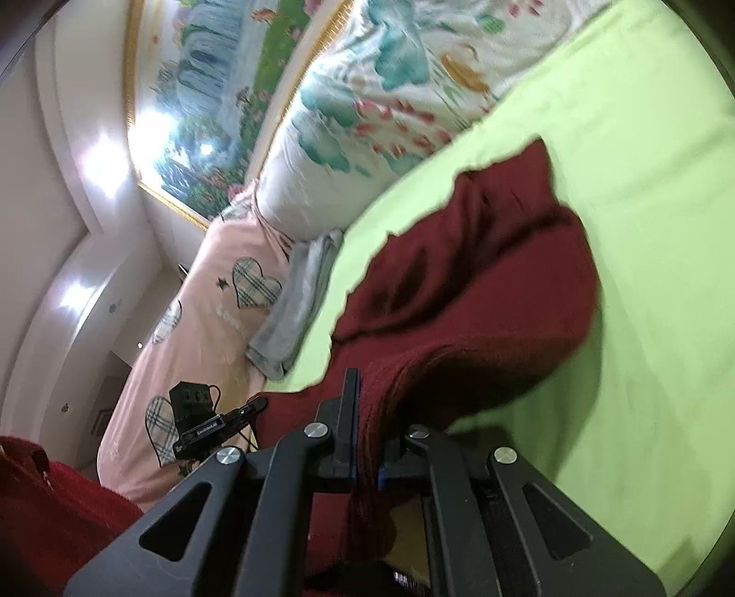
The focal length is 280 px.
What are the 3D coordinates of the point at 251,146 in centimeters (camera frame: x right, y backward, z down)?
(-47.9, -101.1, -66.8)

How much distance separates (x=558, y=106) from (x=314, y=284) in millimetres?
758

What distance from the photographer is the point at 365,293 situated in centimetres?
45.8

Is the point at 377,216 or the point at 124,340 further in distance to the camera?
the point at 124,340

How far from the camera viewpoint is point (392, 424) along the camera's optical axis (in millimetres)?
88

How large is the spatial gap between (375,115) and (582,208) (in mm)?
529

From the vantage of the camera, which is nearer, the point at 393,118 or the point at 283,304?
the point at 393,118

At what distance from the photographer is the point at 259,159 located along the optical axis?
1.063m

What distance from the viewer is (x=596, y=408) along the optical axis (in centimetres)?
11.0

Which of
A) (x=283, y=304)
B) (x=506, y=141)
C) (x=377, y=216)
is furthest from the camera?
(x=283, y=304)

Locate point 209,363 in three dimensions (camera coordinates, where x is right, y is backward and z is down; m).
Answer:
(-0.470, -0.757, 0.183)

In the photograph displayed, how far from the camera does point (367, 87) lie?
0.504m

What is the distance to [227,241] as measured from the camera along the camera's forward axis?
37.40 inches

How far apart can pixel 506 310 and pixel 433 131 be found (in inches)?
20.20

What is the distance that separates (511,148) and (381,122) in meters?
0.343

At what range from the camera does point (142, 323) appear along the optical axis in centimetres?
250.7

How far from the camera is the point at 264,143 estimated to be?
3.224ft

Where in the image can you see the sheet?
(643, 229)
